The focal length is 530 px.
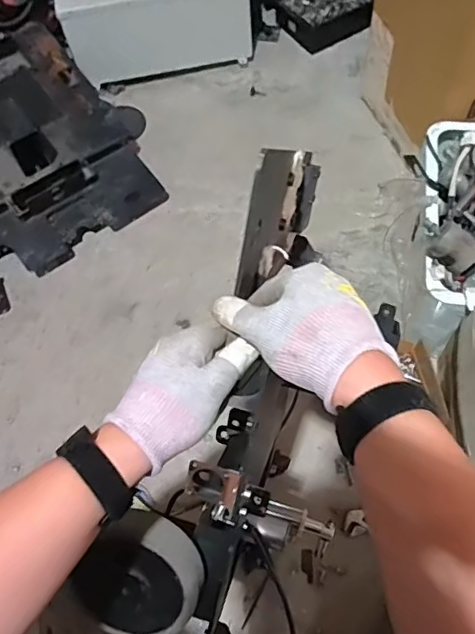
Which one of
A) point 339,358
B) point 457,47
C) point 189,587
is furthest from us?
point 457,47

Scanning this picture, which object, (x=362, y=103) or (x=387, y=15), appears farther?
(x=362, y=103)

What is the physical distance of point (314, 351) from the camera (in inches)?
13.39

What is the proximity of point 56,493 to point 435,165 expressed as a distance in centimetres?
89.6

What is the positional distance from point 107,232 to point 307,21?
0.748m

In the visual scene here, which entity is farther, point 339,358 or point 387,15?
point 387,15

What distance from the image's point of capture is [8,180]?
1161 millimetres

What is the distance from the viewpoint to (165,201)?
120.4 cm

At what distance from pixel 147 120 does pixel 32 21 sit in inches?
14.97

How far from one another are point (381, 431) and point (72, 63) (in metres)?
1.297

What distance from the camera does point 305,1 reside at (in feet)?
4.648

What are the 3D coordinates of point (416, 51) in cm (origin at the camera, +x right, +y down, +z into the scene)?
(34.5, -50.4, 104.4)

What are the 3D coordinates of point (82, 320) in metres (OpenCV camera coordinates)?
(-0.300, 0.011, 1.067)

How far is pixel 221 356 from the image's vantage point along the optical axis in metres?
0.414

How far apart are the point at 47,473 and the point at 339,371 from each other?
0.208 meters

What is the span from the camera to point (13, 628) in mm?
333

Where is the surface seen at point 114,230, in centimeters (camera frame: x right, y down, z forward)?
(-26.3, -18.2, 119.0)

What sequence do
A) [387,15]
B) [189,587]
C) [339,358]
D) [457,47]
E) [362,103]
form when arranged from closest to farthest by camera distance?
1. [339,358]
2. [189,587]
3. [457,47]
4. [387,15]
5. [362,103]

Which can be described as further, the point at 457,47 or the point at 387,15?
the point at 387,15

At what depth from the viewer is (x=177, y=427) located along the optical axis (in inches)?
15.08

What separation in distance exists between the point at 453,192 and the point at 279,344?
61.6cm

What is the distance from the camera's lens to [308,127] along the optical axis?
3.995 feet

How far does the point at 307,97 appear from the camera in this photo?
1352mm
